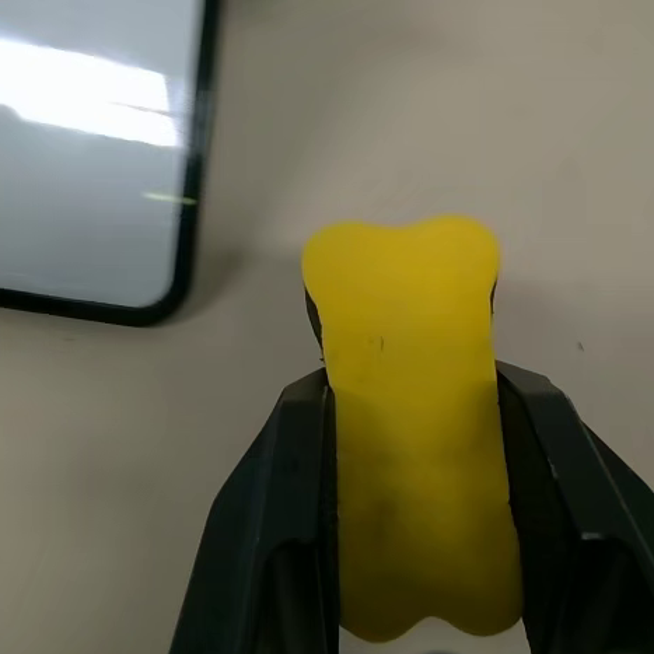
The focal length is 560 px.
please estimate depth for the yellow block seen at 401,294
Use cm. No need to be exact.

9 centimetres or so.

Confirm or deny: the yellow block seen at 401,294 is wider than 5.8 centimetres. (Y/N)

N

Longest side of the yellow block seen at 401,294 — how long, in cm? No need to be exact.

Roughly 6 centimetres.

